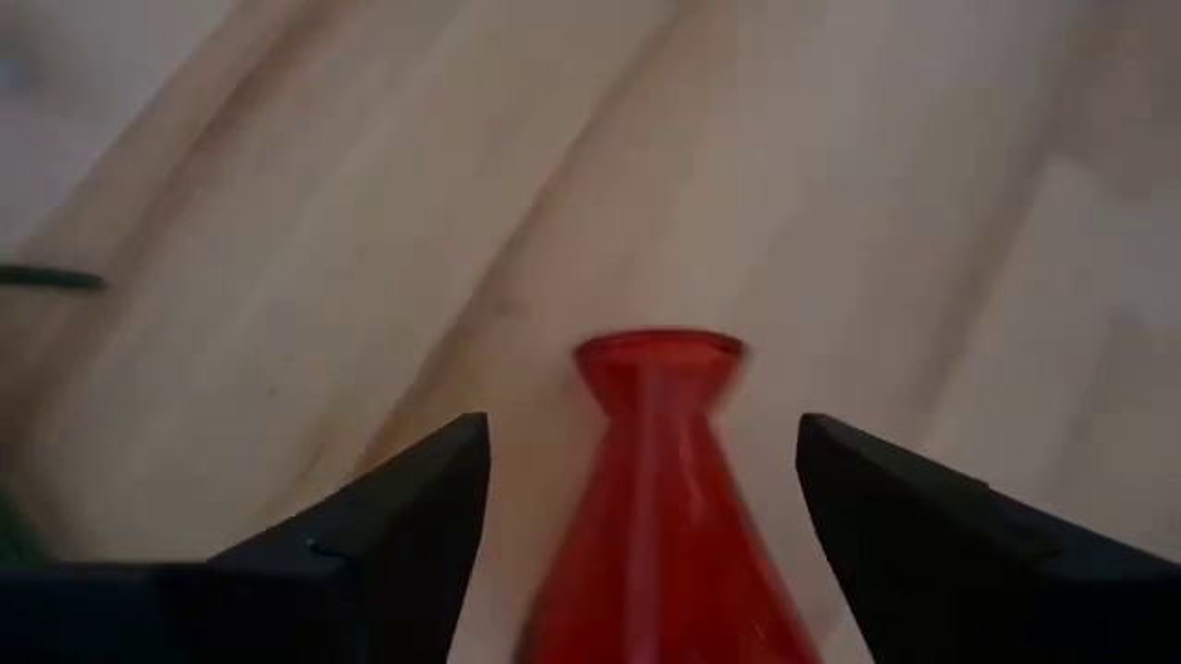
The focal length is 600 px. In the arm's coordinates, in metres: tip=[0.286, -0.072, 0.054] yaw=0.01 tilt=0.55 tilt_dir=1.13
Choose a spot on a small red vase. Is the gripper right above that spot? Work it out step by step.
Small red vase: pixel (661, 592)
Spot straight below the gripper: (576, 436)
Gap right in the image: about 0.023 m
Gap up in the image: about -0.043 m
Image right, in the arm's axes = (cos(yaw), sin(yaw)) = (cos(0.01), sin(0.01)) = (1.000, 0.010)
Image up, in the arm's axes = (-sin(yaw), cos(yaw)) = (-0.010, 1.000)
Move = gap right * image right + gap up * image up = 0.023 * (1.000, 0.010) + (-0.043) * (-0.010, 1.000) = (0.023, -0.043) m
Target = tip + move = (0.286, -0.072) + (0.023, -0.043) = (0.309, -0.115) m
Length of the move = sqrt(0.023^2 + (-0.043)^2) = 0.049 m
Lined up (within 0.02 m)? 0.049 >= 0.02, so no
